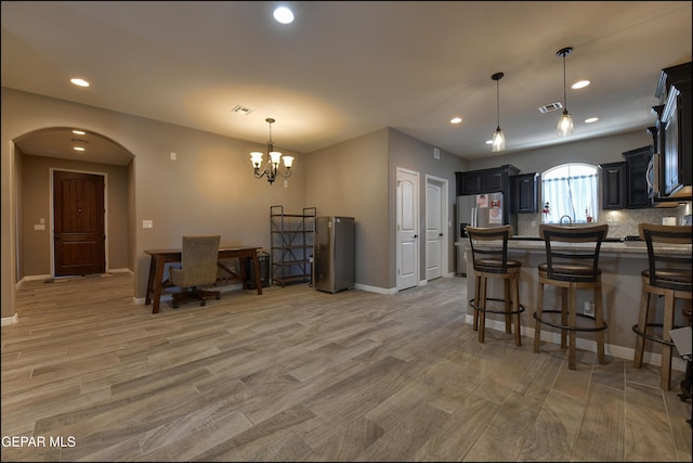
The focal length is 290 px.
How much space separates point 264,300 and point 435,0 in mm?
3960

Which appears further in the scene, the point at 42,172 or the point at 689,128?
the point at 42,172

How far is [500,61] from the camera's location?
279cm

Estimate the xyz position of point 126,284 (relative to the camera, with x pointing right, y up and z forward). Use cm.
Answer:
(-425, -102, 556)

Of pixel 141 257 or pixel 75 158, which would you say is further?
pixel 75 158

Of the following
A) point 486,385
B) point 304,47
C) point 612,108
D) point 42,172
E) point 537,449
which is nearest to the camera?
point 537,449

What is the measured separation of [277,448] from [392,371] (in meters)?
1.02

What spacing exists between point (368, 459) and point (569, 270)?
2.08 meters

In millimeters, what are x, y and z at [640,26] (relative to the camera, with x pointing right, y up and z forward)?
(2355, 1639, 2311)

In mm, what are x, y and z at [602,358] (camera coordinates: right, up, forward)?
(2032, -1005, 2289)

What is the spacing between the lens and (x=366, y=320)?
11.1 feet

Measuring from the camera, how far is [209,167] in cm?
482

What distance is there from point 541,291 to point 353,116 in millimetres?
3159

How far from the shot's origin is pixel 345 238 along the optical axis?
496 centimetres

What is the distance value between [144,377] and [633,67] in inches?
207

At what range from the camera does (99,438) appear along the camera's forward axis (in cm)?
154

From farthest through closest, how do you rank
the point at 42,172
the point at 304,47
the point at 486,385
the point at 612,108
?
the point at 42,172, the point at 612,108, the point at 304,47, the point at 486,385

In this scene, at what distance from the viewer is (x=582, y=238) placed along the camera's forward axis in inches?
87.2

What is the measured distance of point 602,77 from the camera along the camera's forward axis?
3125 millimetres

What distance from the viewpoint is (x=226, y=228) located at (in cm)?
505

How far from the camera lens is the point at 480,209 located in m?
6.07

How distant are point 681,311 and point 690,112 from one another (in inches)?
60.8

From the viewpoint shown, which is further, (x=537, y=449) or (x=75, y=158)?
(x=75, y=158)
